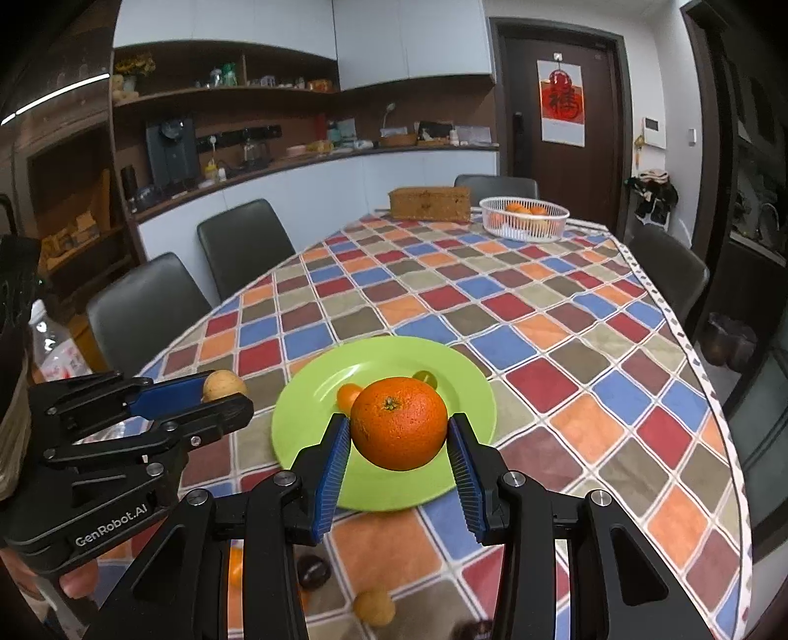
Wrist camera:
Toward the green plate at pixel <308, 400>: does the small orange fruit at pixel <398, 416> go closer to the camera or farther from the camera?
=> Farther.
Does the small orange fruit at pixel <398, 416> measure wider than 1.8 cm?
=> Yes.
